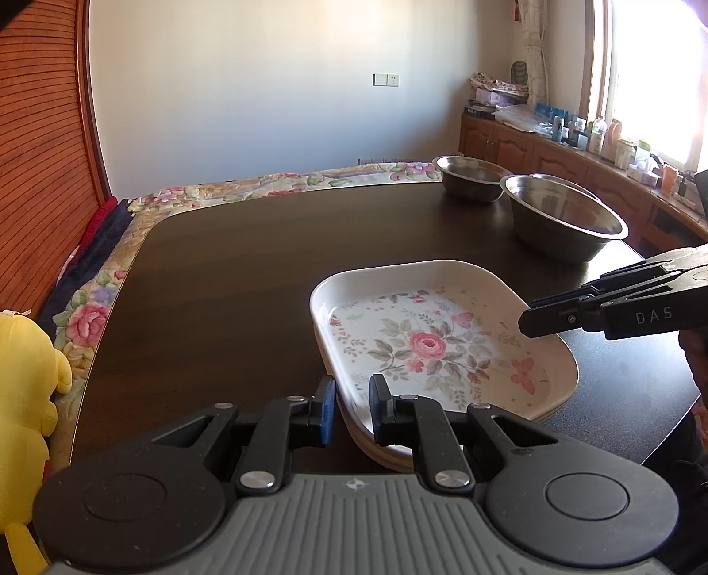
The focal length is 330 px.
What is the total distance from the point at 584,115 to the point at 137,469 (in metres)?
2.244

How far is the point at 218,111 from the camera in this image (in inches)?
63.09

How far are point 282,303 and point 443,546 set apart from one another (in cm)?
23.7

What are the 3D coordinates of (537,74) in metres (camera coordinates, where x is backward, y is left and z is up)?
(-1.468, -1.155, 1.487)

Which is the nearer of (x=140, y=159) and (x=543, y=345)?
(x=543, y=345)

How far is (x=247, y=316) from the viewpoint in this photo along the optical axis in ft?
0.816

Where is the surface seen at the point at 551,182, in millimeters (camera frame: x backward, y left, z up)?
(-365, -261, 167)

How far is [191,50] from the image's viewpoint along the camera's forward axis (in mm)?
1296

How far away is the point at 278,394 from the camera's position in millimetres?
194

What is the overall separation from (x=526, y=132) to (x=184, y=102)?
6.552 feet

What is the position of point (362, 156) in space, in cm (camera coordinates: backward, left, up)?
(-204.3, -3.6, 100.5)

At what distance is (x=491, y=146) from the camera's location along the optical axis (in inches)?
70.46

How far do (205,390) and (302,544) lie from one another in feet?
0.576

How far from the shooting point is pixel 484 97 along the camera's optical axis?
1.732 metres

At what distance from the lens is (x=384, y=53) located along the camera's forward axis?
5.318 ft

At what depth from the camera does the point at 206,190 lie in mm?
1206

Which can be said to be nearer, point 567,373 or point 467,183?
point 567,373

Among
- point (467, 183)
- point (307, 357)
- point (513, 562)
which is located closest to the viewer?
point (513, 562)

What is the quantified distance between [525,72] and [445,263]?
240.2 cm

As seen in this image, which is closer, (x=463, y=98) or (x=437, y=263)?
(x=437, y=263)

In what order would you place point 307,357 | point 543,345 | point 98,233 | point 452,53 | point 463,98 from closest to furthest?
point 543,345, point 307,357, point 98,233, point 452,53, point 463,98

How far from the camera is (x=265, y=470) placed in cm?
6.1

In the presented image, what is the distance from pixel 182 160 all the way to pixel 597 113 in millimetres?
2579
